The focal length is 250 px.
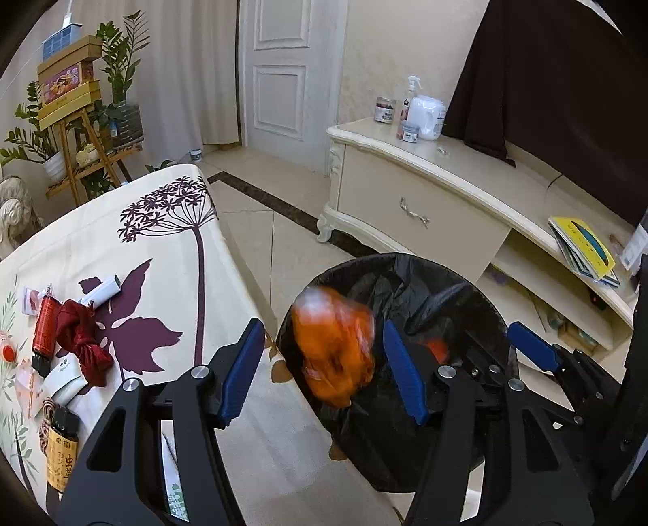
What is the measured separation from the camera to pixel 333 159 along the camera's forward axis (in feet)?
2.75

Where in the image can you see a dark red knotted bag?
[81, 344]

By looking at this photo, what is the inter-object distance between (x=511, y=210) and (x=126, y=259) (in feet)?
2.47

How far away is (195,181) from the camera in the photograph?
269mm

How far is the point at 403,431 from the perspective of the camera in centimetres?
22.3

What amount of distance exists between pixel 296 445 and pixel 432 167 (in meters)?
0.69

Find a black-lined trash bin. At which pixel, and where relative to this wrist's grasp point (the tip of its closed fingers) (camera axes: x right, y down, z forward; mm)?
[490,307], offset (206, 23, 128)

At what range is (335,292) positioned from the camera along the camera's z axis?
290 millimetres

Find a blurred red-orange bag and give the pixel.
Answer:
(435,347)

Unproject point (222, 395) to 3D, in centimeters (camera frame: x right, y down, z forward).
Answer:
(-3.3, 4.3, 6.7)

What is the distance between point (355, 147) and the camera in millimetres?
744

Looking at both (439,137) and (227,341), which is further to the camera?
(439,137)

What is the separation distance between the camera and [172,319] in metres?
0.14

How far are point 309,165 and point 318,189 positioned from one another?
28.4cm

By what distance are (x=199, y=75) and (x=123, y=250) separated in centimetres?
187.3

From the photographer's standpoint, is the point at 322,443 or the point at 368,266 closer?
the point at 322,443

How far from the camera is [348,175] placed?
84.4 centimetres

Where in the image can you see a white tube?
(101, 289)

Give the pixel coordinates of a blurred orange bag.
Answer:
(333, 352)

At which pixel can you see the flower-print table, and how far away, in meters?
(161, 242), 0.192 meters

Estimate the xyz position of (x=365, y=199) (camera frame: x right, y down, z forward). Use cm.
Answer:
(14.4, -21.9, 86.6)

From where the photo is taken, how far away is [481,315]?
0.27m

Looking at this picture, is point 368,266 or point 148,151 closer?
point 368,266
